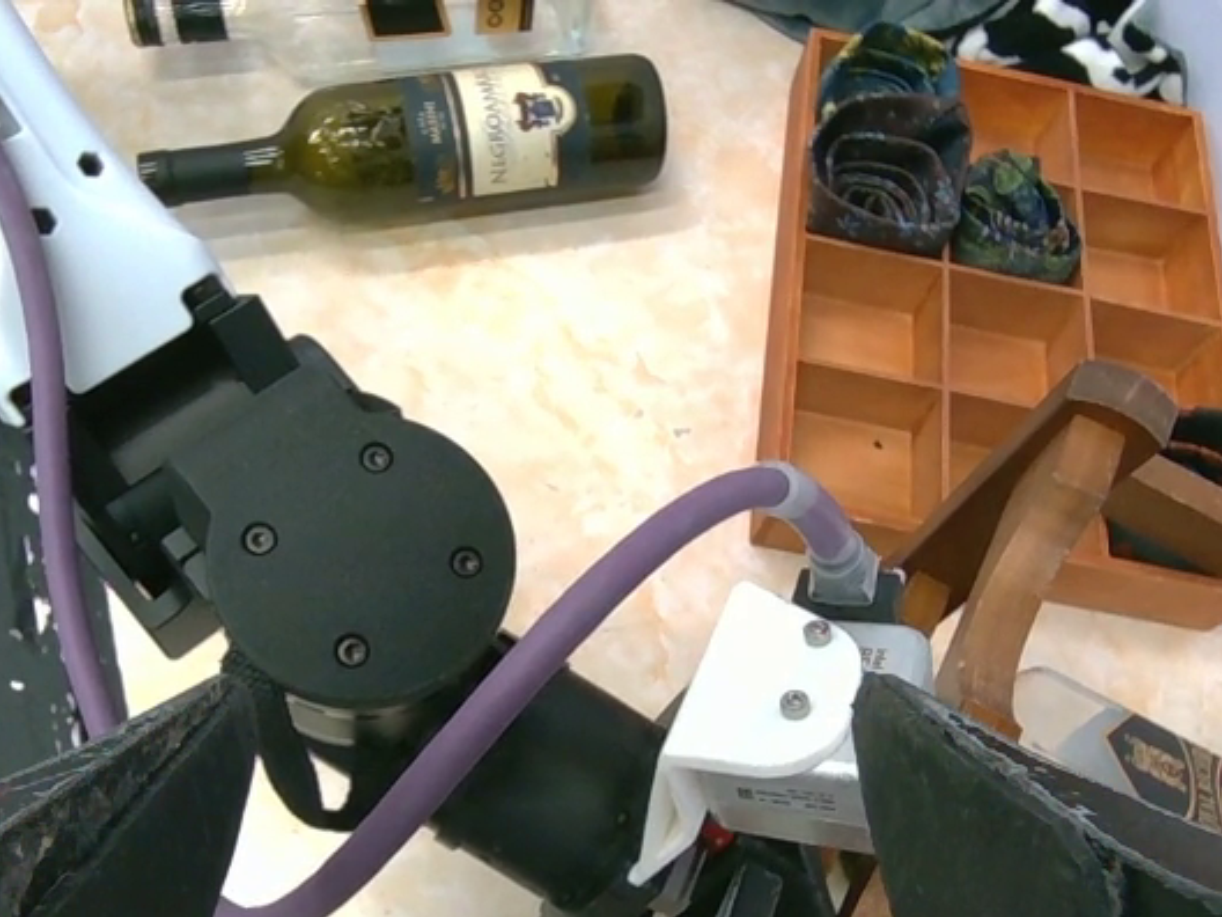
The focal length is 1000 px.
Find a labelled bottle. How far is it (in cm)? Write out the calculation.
Pixel: (535, 133)
Opposite edges: (394, 80), (410, 215)
Span in pixels = √((410 - 394)² + (215 - 80)²) = 136 px
Real span ≈ 7.1 cm
Distance from the camera = focal length · real span / span in pixels = 1000 · 7.1 / 136 = 52.2 cm
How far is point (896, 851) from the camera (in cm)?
13.0
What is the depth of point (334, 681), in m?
0.18
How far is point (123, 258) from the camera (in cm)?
23.4
